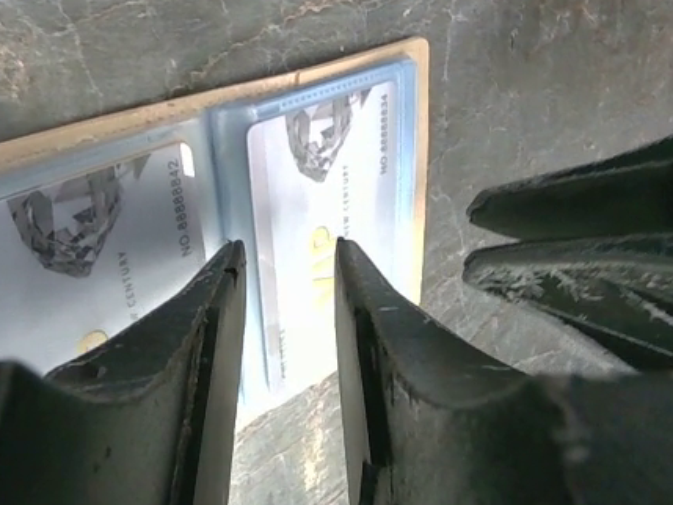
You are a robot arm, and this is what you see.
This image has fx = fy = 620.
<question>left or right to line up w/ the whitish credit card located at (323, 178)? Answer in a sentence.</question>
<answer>That's right.</answer>
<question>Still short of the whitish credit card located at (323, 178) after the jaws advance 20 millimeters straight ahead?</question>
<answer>Yes.</answer>
